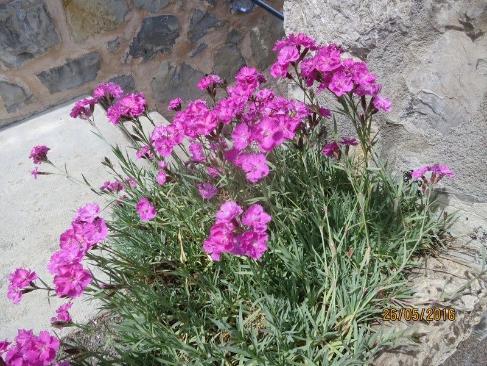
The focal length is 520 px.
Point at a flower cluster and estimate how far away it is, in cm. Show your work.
Pixel: (326, 69)
Edges: (274, 47), (389, 102)
Span in pixels = √((389 − 274)² + (102 − 47)²) = 127 px
Real span ≈ 13.6 cm
Distance from the camera = focal length × real span / span in pixels = 520 × 13.6 / 127 = 55.7 cm
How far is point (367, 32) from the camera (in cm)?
68.6
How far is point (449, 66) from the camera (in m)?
0.621
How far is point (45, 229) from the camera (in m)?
0.776
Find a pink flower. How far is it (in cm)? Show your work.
Pixel: (71, 280)
Edges: (55, 290), (89, 271)
Span in pixels = √((89 − 55)² + (290 − 271)²) = 39 px
Real span ≈ 3.6 cm
Distance from the camera = focal length × real span / span in pixels = 520 × 3.6 / 39 = 48.0 cm
